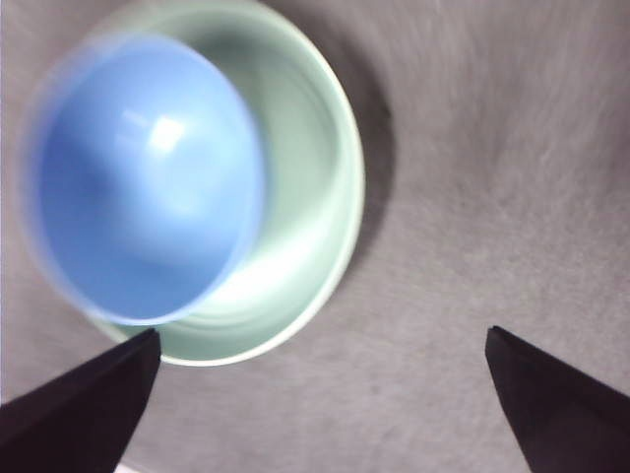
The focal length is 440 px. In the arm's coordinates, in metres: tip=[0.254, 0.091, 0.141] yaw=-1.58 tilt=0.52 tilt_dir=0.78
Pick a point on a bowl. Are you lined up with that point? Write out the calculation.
Bowl: pixel (139, 183)
Spot straight below the gripper: (406, 290)
Offset right in the image ≈ -0.163 m
Offset up in the image ≈ 0.058 m
Image right, in the arm's axes = (cos(yaw), sin(yaw)) = (cos(-1.58), sin(-1.58)) = (-0.009, -1.000)
Image up, in the arm's axes = (-sin(yaw), cos(yaw)) = (1.000, -0.009)
Move = offset right × image right + offset up × image up = -0.163 × (-0.009, -1.000) + 0.058 × (1.000, -0.009) = (0.059, 0.162) m
New position = tip + move = (0.254, 0.091) + (0.059, 0.162) = (0.313, 0.253) m
Distance to move = √(0.059² + 0.162²) = 0.172 m
Lined up (within 0.02 m)? 0.172 ≥ 0.02, so no
